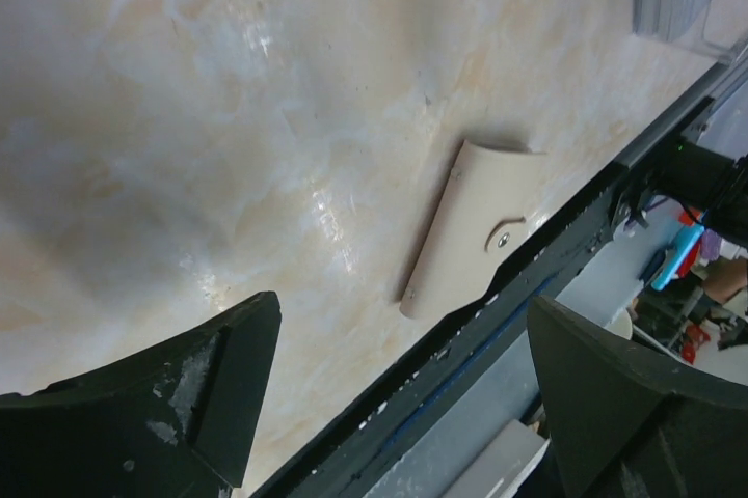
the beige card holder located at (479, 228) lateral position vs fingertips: right 4 centimetres
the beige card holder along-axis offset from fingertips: 9 centimetres
